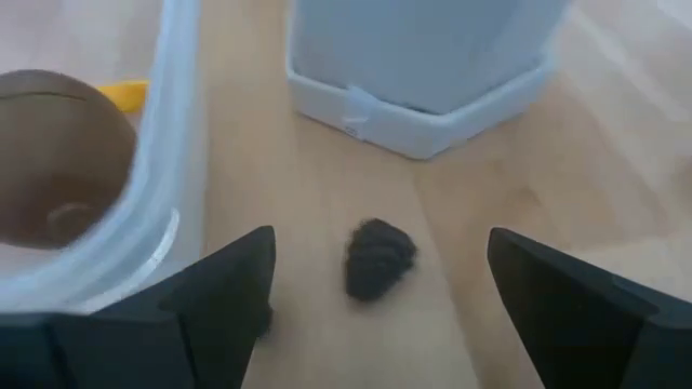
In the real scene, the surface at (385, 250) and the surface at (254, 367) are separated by 57 millimeters, point to point.
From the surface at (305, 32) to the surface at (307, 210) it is 68 millimeters.
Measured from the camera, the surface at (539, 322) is 85 millimeters away.
